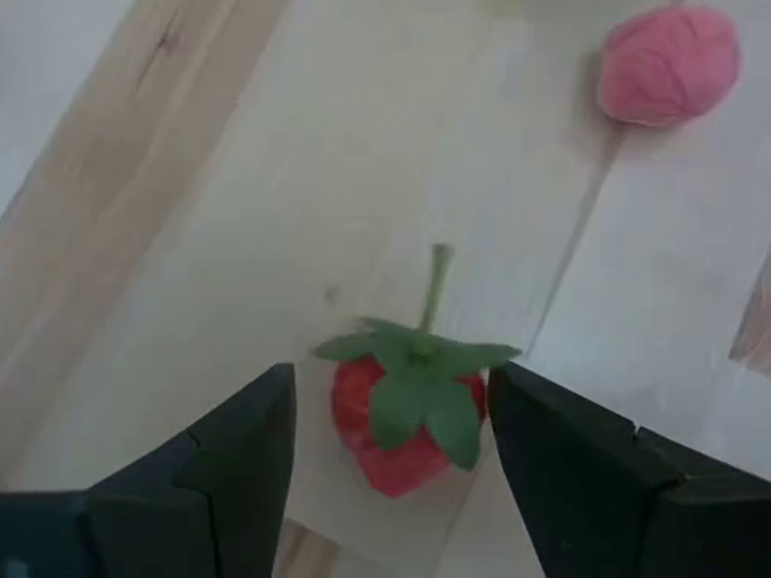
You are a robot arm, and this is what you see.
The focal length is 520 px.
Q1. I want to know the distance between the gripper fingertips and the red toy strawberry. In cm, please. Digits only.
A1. 0.7

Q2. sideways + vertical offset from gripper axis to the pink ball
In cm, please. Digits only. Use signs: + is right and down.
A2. (+6.4, -6.5)

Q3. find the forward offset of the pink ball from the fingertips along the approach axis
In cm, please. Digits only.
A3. 3.3

